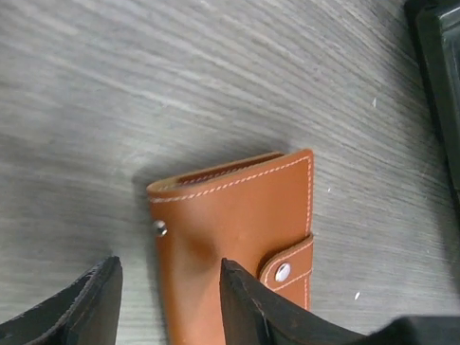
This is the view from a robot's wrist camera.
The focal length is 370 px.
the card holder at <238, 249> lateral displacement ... right: 3.0 cm
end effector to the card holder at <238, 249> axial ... 1.1 cm
